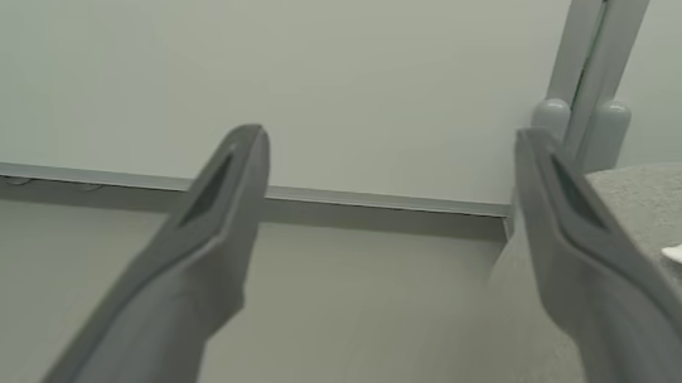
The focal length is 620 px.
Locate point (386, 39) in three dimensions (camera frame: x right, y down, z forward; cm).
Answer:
(4.8, -15.9, 63.4)

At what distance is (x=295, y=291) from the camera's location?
2.462 feet

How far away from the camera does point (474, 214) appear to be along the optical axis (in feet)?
2.819

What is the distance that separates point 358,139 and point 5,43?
0.401m

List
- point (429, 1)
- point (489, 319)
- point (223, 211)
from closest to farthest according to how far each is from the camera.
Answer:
point (223, 211), point (489, 319), point (429, 1)

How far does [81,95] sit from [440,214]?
0.478 metres

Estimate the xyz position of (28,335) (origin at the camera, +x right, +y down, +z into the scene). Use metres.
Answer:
(-0.328, 0.149, 0.691)

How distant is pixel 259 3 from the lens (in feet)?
2.022

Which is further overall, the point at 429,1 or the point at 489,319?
the point at 429,1

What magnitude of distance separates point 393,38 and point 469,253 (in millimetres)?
312

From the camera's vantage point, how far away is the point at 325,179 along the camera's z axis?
0.759m

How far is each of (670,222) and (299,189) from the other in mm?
476

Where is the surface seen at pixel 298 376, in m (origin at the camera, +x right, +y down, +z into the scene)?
(-0.043, 0.186, 0.673)

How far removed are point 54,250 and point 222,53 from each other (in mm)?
329

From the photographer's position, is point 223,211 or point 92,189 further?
point 92,189

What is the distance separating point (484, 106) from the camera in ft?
2.231

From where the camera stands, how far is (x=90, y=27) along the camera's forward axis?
0.646 metres

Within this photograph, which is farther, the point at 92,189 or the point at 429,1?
the point at 92,189

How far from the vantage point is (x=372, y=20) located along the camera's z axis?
622 mm

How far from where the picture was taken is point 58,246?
30.88 inches

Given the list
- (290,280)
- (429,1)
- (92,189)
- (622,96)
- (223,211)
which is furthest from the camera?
(92,189)

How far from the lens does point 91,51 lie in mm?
666

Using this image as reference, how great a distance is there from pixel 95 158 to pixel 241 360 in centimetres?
30.0
